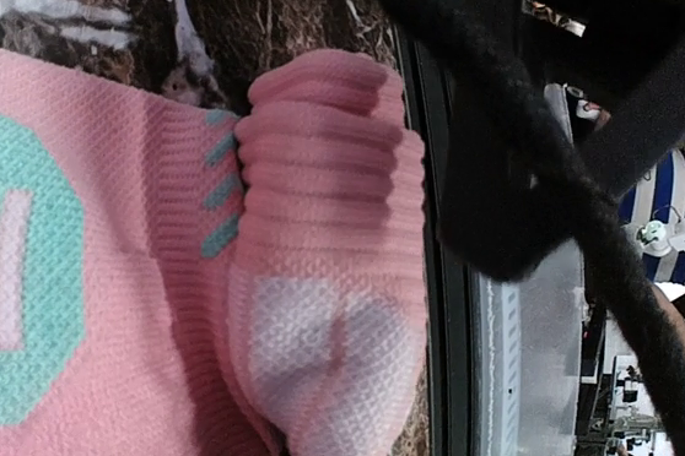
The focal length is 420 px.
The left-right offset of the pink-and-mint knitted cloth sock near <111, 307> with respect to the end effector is 3.8 cm to the left.
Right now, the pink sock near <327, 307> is 4.4 cm from the gripper tips.
